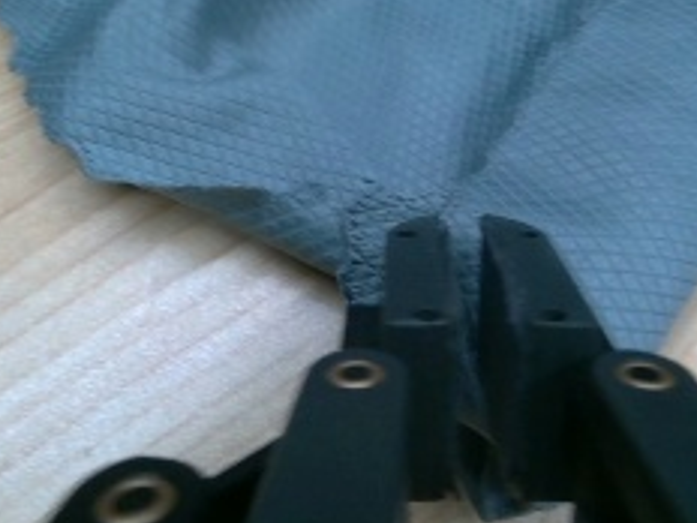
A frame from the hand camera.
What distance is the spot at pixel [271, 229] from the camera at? About 11.6 cm from the camera.
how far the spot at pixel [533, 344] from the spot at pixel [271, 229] Estimated: 5.5 cm.
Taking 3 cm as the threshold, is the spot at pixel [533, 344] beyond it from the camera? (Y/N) Y
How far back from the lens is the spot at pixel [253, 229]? I'd estimate 12.1 cm.
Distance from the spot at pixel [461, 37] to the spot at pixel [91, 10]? I get 8.7 cm.
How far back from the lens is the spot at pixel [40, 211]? Estimated at 13.7 cm.
